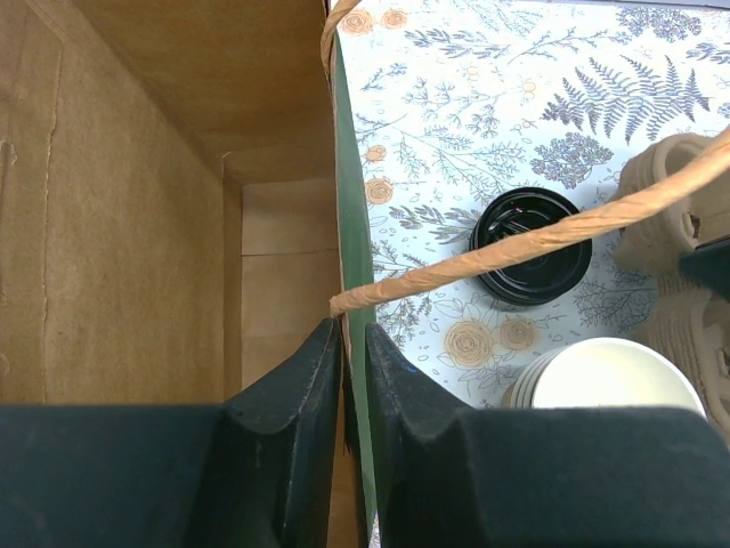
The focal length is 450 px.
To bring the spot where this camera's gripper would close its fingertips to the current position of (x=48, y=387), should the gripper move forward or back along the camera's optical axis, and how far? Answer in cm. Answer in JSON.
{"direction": "forward", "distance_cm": 2.1}

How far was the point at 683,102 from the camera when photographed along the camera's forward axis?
1.381 ft

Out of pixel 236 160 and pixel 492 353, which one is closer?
pixel 236 160

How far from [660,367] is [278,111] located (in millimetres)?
267

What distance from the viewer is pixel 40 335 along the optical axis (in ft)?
0.549

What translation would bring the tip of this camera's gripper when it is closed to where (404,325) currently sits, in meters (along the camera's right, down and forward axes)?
(0.042, 0.022, 0.231)

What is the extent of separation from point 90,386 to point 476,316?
286 millimetres

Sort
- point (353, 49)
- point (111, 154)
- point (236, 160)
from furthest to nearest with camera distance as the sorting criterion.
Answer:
1. point (353, 49)
2. point (236, 160)
3. point (111, 154)

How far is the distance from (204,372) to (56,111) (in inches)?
6.97

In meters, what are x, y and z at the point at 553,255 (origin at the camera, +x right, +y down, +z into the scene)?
(0.159, -0.019, 0.359)

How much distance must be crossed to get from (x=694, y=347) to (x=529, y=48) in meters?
0.324

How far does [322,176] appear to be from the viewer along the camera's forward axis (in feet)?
1.236

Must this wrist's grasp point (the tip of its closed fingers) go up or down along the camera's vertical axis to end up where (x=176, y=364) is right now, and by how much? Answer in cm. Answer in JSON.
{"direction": "down", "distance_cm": 3.3}

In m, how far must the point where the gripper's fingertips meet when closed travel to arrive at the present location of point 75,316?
0.121

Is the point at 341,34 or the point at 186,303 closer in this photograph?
the point at 186,303

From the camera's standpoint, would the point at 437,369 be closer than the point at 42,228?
No

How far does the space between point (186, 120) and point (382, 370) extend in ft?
0.803

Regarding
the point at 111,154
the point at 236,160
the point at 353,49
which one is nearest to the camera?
the point at 111,154

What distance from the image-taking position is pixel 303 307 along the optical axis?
1.168ft

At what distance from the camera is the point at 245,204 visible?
0.377 meters

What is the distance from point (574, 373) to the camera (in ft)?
0.789

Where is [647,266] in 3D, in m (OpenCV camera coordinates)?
(0.220, -0.009, 0.335)

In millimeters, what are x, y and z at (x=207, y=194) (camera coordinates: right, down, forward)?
(-103, -58, 309)

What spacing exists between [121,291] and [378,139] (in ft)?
0.956

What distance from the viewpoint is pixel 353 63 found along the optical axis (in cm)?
45.9

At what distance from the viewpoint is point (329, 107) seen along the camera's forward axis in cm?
28.6

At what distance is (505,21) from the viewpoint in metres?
0.462
